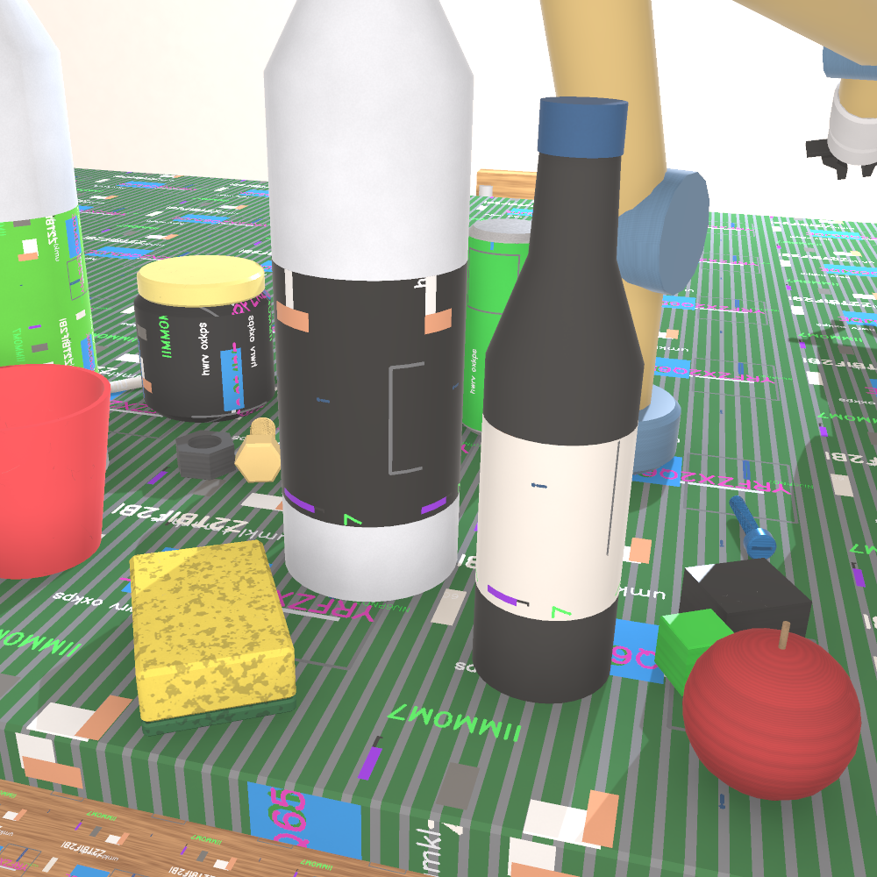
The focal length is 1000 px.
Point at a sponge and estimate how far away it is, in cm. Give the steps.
Position in the image: (209, 638)
Opposite edges: (134, 646), (287, 627)
Apparent size = √((287 − 134)² + (646 − 627)²) = 154 px
Physical size ≈ 5.9 cm
Distance from the camera = focal length × physical size ÷ apparent size = 1000 × 5.9 ÷ 154 = 38.3 cm
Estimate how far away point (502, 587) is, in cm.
39.6
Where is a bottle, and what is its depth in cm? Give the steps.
Position in the image: (559, 425)
Opposite edges: (548, 702), (577, 96)
Apparent size = √((577 − 548)² + (702 − 96)²) = 607 px
Physical size ≈ 23.3 cm
Distance from the camera = focal length × physical size ÷ apparent size = 1000 × 23.3 ÷ 607 = 38.4 cm
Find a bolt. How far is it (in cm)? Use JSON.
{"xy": [753, 536], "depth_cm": 51.4}
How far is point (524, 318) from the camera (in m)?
0.359
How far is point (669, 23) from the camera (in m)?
3.317
